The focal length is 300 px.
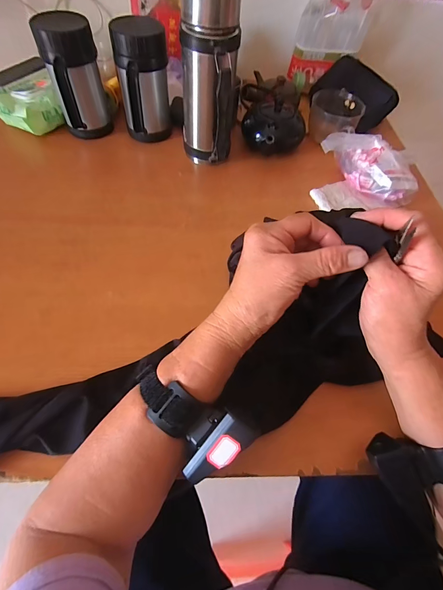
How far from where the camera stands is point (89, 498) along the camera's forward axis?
231mm

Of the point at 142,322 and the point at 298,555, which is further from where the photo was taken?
the point at 298,555

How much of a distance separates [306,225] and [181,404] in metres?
0.181

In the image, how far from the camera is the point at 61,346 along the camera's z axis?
37.2 centimetres

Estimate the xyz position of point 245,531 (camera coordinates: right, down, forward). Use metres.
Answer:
(0.070, 0.706, 0.899)

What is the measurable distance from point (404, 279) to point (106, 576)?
311mm

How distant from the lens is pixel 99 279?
0.424m

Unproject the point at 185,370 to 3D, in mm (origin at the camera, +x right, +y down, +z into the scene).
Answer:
(-30, 62, 250)

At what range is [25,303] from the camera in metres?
0.394

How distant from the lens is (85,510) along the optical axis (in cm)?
22.7

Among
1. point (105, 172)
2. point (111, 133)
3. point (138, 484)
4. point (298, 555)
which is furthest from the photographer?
point (111, 133)

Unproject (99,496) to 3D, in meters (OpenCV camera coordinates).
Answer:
(-0.094, 0.154, 0.232)

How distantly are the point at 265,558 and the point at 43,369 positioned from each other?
0.917 m

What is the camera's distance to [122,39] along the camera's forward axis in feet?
1.553

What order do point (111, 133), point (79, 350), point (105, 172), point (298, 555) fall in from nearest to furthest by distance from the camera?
1. point (79, 350)
2. point (298, 555)
3. point (105, 172)
4. point (111, 133)

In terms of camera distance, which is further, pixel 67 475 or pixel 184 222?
pixel 184 222

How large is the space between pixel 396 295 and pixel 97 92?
61.3cm

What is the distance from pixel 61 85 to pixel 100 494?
57.5 centimetres

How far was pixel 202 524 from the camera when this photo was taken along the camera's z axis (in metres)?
0.452

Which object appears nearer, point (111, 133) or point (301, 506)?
point (301, 506)

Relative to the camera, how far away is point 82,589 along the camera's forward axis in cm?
19.1

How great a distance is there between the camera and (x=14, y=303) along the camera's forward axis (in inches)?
15.47

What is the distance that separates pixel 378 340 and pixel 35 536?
314mm
